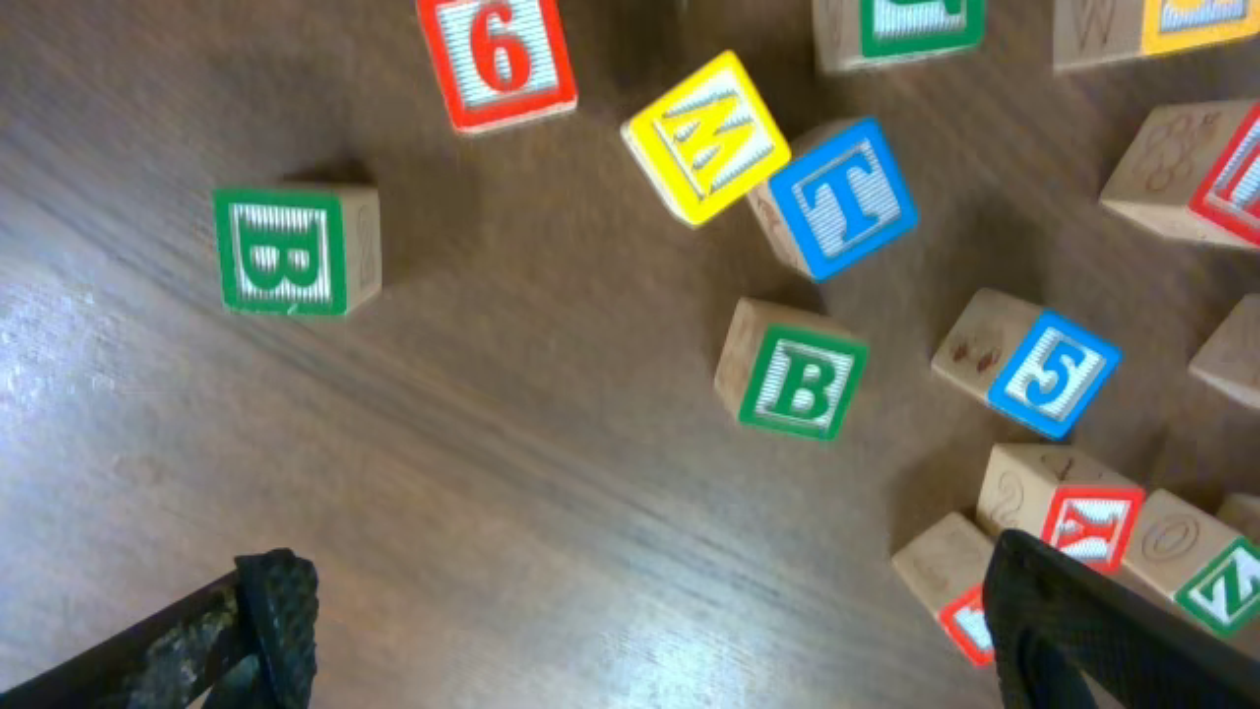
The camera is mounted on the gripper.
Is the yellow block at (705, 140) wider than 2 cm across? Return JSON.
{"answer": true}

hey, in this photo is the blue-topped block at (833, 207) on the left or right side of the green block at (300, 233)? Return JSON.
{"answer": "right"}

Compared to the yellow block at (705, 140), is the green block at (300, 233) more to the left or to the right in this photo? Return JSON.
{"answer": "left"}

